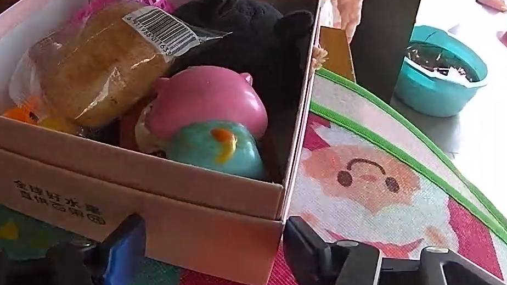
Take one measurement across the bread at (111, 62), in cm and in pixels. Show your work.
Physical span ≈ 6.4 cm
Edges: (44, 100), (149, 41)
Apparent span = √((149 − 44)² + (100 − 41)²) = 120 px
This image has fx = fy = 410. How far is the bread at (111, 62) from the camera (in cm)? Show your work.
Distance = focal length × physical span ÷ apparent span = 410 × 6.4 ÷ 120 = 21.9 cm
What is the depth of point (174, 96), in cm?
17.7
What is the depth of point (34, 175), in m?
0.150
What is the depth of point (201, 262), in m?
0.155
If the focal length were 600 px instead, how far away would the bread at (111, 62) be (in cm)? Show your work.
Distance = focal length × physical span ÷ apparent span = 600 × 6.4 ÷ 120 = 32.0 cm
